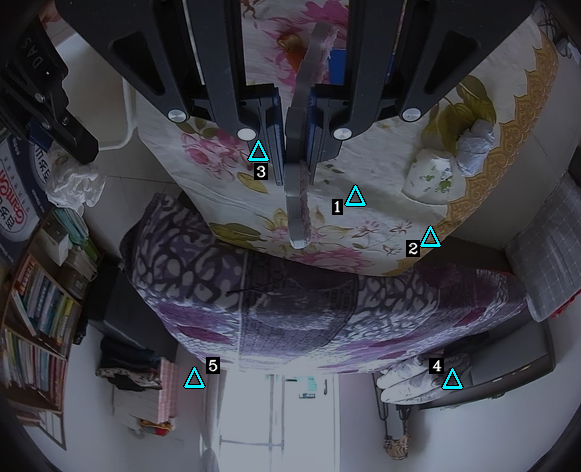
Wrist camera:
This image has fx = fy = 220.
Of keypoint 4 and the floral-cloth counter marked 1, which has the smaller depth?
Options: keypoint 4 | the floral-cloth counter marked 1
the floral-cloth counter marked 1
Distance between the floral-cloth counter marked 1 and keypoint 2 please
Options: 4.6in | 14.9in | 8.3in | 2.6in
8.3in
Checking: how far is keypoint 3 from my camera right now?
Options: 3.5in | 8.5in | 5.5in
3.5in
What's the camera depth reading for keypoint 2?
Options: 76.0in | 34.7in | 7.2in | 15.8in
15.8in
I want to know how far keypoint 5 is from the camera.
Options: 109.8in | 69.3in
69.3in
